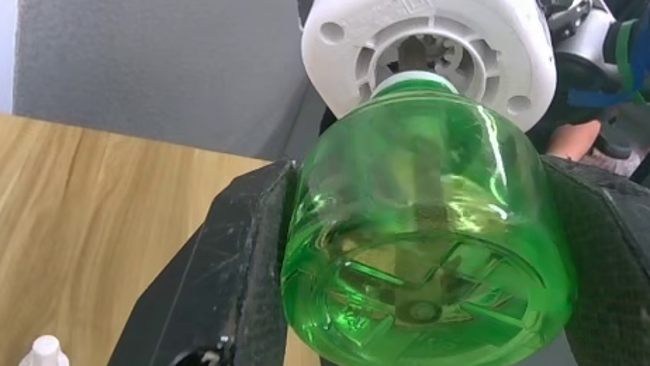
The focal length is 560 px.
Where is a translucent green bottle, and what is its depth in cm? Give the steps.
Position in the image: (427, 270)
Opposite edges: (282, 274), (547, 192)
Apparent size = √((547 − 282)² + (274 − 192)²) = 277 px
Actual size ≈ 4.2 cm
Distance = focal length × actual size / apparent size = 560 × 4.2 / 277 = 8.5 cm
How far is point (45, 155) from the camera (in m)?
0.435
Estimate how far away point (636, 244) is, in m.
0.067
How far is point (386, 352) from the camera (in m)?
0.091
